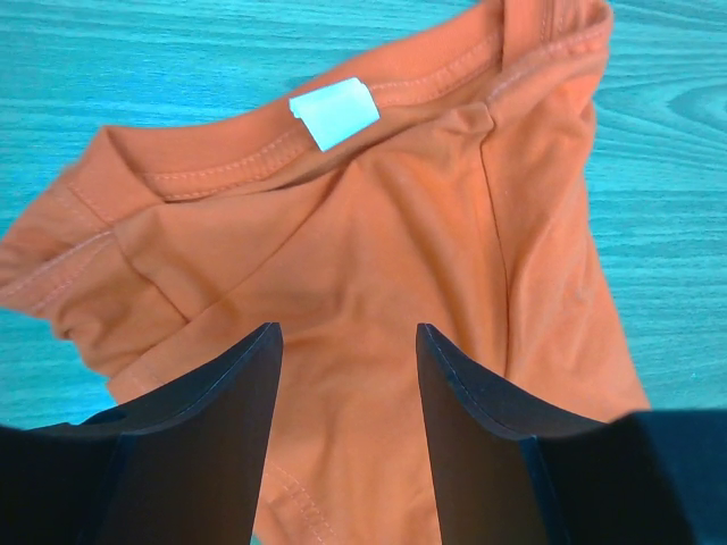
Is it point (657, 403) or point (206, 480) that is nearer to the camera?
point (206, 480)

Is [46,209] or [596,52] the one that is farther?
[596,52]

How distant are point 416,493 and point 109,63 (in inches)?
8.75

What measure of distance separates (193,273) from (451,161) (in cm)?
11.9

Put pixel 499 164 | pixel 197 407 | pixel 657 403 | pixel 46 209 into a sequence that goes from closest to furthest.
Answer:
1. pixel 197 407
2. pixel 46 209
3. pixel 499 164
4. pixel 657 403

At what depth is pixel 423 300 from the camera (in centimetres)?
20.1

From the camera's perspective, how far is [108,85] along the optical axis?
0.561ft

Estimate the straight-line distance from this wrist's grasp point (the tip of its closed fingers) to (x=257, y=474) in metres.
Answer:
0.052

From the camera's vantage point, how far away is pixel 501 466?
5.7 centimetres

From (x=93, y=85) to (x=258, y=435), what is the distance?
14.9 centimetres

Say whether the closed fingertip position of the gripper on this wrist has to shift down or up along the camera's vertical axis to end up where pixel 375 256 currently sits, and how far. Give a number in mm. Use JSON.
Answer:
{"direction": "up", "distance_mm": 28}

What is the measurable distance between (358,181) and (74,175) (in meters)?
0.111

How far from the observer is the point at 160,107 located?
0.577ft

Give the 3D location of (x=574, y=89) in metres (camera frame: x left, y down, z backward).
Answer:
(-0.095, -0.087, -0.203)

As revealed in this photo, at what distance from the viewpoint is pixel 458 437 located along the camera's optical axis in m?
0.083

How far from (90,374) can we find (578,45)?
257mm

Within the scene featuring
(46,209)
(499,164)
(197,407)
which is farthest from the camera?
(499,164)

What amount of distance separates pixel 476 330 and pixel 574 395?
67mm

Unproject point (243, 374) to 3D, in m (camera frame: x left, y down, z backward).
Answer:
(0.028, 0.022, -0.102)

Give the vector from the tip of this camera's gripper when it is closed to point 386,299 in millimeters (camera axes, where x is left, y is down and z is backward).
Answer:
(-15, -9, -49)

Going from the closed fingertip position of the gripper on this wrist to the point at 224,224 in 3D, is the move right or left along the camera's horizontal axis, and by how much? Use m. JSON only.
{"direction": "left", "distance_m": 0.052}

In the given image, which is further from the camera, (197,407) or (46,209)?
(46,209)

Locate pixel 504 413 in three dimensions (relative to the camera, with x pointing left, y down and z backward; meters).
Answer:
(-0.023, 0.023, -0.075)

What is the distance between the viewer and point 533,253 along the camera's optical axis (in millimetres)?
201

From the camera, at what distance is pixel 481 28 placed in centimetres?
19.5

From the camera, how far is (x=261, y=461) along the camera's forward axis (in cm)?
12.1

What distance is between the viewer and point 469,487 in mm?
74
